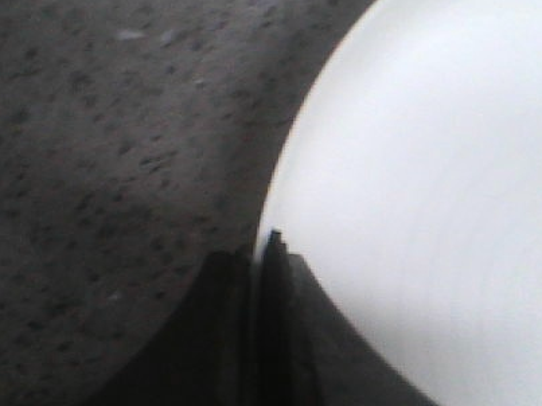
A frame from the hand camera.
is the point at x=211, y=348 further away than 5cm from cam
Yes
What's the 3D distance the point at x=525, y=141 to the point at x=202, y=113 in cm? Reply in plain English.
It comes to 8.7cm.
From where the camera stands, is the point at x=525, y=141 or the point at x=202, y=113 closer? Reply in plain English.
The point at x=202, y=113 is closer to the camera.
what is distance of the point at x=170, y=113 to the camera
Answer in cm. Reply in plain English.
It's 14.5cm away.
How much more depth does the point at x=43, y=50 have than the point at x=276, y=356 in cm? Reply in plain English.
Depth difference is 3.4cm.
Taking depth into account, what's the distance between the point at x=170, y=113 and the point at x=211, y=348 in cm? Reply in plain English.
I'd say 7.1cm.
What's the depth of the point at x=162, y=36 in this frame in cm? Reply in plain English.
14.5cm.
